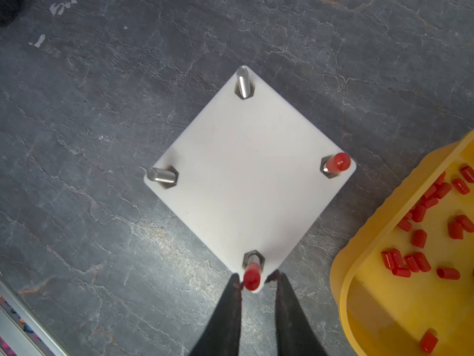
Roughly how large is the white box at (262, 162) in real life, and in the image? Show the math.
Actual size ≈ 10.6 cm
Opposite edges: (198, 237), (303, 116)
Apparent size = √((303 − 198)² + (237 − 116)²) = 160 px
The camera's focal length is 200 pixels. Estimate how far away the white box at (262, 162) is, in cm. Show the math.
Distance = focal length × actual size ÷ apparent size = 200 × 10.6 ÷ 160 = 13.2 cm
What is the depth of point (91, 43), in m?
0.270
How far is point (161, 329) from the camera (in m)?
0.231
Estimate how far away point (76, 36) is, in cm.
27.1
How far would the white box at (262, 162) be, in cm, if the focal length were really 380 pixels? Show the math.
Distance = focal length × actual size ÷ apparent size = 380 × 10.6 ÷ 160 = 25.2 cm
